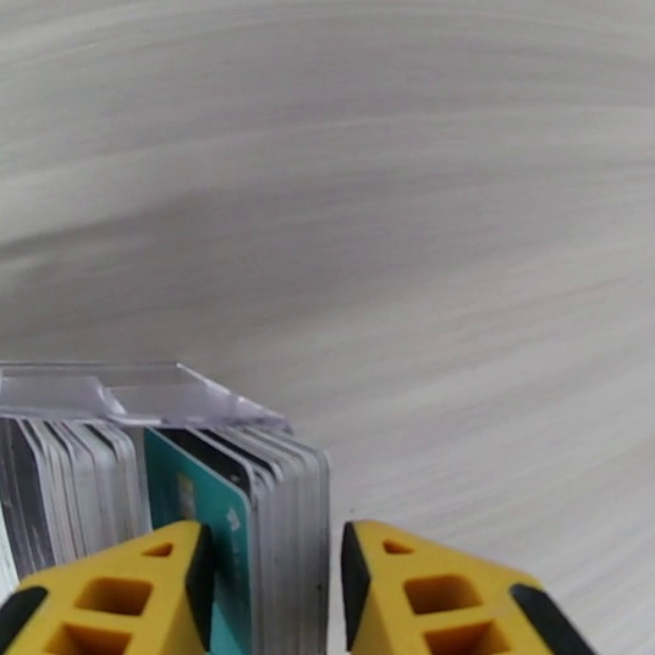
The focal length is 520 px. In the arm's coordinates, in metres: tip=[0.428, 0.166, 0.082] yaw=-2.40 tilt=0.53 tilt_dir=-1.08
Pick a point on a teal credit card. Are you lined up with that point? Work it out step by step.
Teal credit card: pixel (197, 483)
Going straight down, the gripper lands at: (298, 546)
Gap right in the picture ~ -0.018 m
Gap up in the picture ~ 0.014 m
Picture right, in the arm's axes = (cos(yaw), sin(yaw)) = (cos(-2.40), sin(-2.40)) = (-0.737, -0.675)
Picture up, in the arm's axes = (-sin(yaw), cos(yaw)) = (0.675, -0.737)
Move = gap right * picture right + gap up * picture up = -0.018 * (-0.737, -0.675) + 0.014 * (0.675, -0.737) = (0.023, 0.002) m
New position = tip + move = (0.428, 0.166) + (0.023, 0.002) = (0.451, 0.168) m
Distance to move = sqrt(0.023**2 + 0.002**2) = 0.023 m
Lined up (within 0.02 m)? 0.023 >= 0.02, so no
